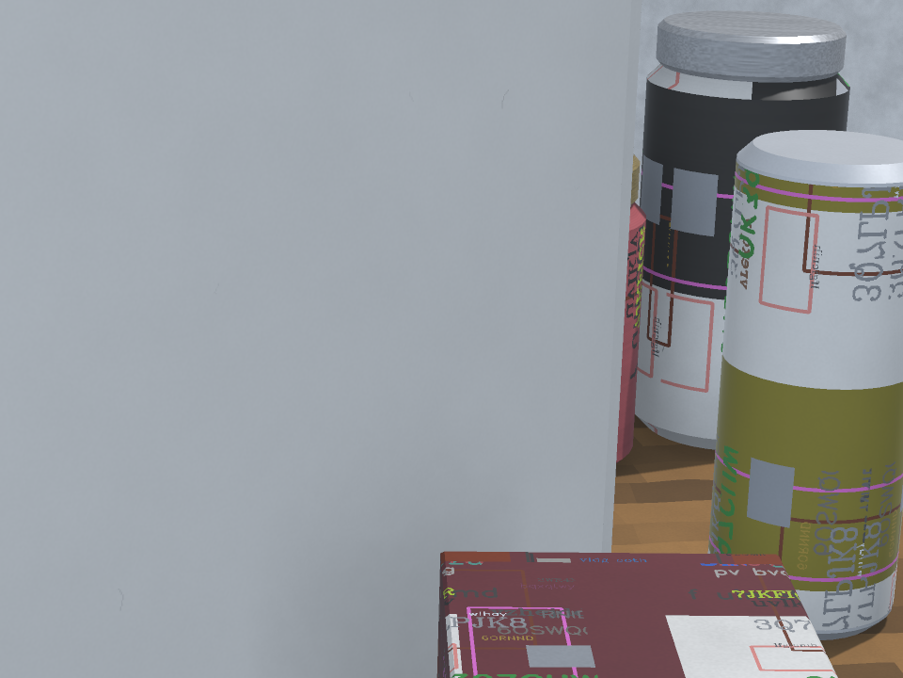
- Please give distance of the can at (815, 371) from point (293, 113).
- about 19.0 centimetres
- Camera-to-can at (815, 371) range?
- about 51.1 centimetres
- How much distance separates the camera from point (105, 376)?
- about 36.6 centimetres
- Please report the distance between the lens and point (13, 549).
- about 36.3 centimetres
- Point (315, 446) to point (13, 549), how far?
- about 7.0 centimetres
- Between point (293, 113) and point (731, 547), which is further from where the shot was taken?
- point (731, 547)
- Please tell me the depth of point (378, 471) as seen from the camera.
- about 41.7 centimetres
